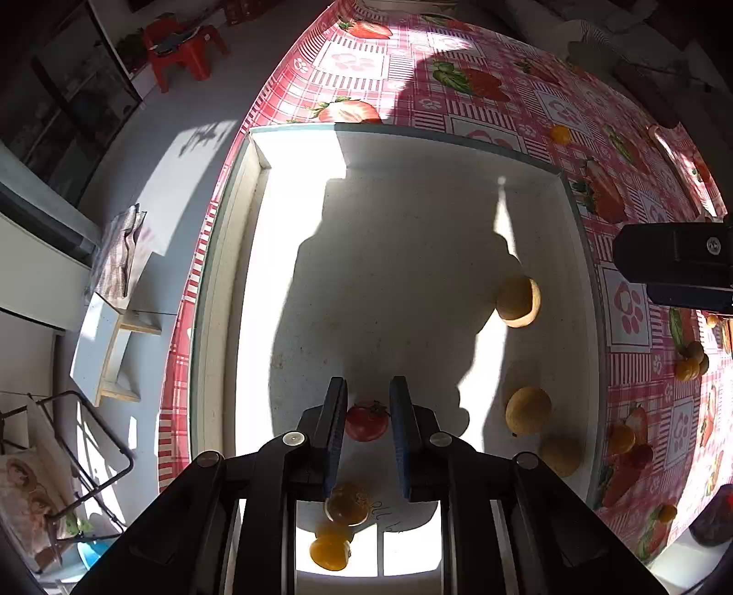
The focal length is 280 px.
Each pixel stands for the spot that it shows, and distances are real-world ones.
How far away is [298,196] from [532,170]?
0.153 meters

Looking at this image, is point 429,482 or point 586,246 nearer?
point 429,482

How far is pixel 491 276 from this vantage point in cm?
15.2

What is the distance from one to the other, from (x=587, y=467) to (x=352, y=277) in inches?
6.94

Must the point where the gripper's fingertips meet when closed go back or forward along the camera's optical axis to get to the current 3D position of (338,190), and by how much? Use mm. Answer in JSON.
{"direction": "forward", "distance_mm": 28}

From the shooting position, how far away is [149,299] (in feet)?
2.317

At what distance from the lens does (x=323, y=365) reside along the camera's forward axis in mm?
136

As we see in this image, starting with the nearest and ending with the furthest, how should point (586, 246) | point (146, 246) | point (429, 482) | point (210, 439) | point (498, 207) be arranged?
1. point (429, 482)
2. point (210, 439)
3. point (586, 246)
4. point (498, 207)
5. point (146, 246)

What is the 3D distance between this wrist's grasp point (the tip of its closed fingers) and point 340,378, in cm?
1.9

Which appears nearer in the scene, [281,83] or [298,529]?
[298,529]

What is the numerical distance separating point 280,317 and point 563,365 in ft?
0.548

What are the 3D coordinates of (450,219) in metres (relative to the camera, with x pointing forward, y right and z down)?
(0.158, 0.048, -0.056)

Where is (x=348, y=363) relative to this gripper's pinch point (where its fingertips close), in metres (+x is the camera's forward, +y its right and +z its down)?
(0.006, -0.010, -0.010)

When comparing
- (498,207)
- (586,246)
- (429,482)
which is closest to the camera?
(429,482)

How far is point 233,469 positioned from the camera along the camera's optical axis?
0.213 feet

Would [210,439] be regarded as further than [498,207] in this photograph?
No

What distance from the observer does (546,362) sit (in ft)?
0.465

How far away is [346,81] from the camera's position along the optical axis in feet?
0.646

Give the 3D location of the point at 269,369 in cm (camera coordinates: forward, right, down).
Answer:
(13.4, -5.0, 2.8)

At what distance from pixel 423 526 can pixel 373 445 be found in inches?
2.26

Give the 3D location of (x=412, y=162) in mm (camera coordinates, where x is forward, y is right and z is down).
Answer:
(158, 27, -94)

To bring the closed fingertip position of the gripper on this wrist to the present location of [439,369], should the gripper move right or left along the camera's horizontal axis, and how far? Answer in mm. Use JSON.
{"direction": "right", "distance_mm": 36}

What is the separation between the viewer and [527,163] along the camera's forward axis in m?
0.144

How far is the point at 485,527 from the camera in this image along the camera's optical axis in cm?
4.3

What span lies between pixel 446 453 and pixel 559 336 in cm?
12.6

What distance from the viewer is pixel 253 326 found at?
13.8 centimetres

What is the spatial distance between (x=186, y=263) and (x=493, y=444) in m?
0.904
